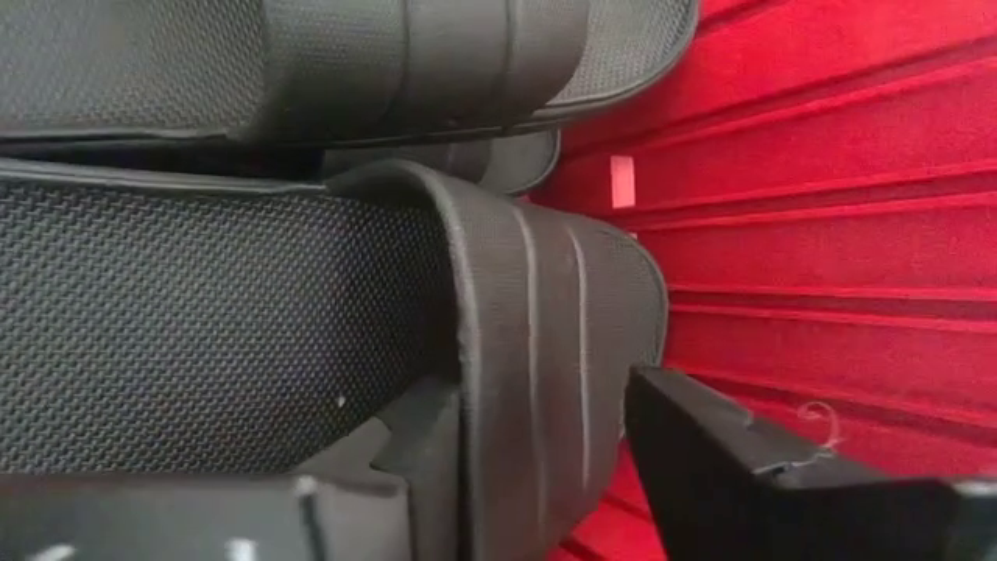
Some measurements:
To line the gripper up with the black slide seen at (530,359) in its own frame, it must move 3 millimetres up.
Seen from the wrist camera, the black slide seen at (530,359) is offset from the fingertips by 4 millimetres left.
